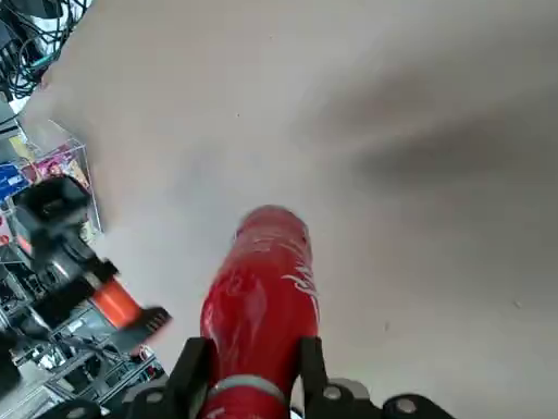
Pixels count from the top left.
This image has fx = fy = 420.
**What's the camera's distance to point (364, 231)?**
578 mm.

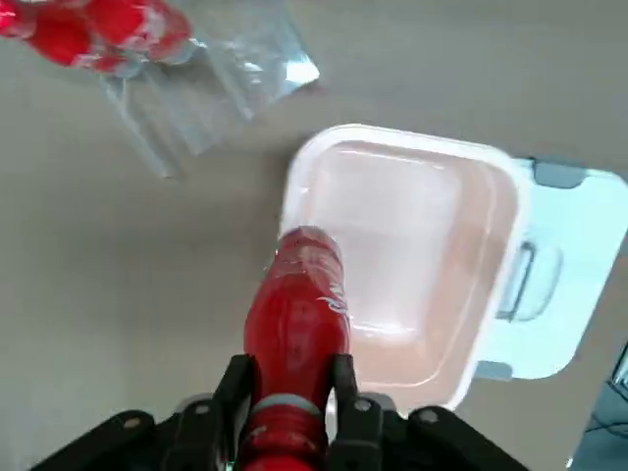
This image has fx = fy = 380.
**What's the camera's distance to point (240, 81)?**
466 mm.

